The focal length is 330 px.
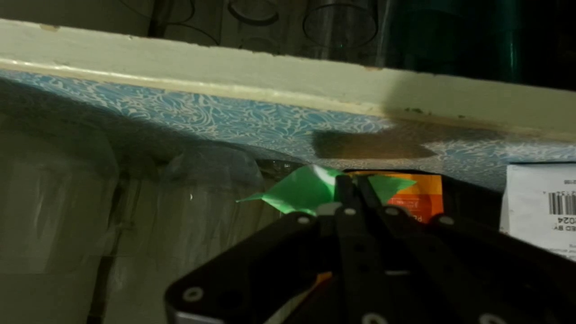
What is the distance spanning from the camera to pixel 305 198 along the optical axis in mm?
181

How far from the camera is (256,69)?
159mm

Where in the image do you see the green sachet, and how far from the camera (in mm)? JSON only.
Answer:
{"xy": [297, 189], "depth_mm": 183}

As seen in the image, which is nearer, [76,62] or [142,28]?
[76,62]

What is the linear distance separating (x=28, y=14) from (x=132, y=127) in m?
0.15

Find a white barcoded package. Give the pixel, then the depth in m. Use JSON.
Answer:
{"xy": [540, 207], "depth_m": 0.210}

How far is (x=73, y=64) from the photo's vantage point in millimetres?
156

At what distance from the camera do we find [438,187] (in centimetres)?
29.2

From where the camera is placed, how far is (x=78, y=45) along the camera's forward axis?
0.515 ft

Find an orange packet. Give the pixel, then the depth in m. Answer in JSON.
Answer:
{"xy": [420, 198], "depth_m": 0.290}

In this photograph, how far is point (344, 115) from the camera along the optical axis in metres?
0.17

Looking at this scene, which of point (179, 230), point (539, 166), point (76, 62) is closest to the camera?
point (76, 62)

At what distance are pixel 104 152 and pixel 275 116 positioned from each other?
0.533 feet

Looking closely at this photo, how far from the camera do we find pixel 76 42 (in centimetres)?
15.7

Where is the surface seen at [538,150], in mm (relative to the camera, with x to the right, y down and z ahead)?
(145, -8, 194)

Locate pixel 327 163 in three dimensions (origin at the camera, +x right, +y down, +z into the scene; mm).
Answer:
(34, 0, 304)

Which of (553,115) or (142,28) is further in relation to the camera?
(142,28)

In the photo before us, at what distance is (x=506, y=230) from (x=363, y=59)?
0.28 m

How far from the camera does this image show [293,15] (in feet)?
1.32

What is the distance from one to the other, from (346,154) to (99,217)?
0.23 meters
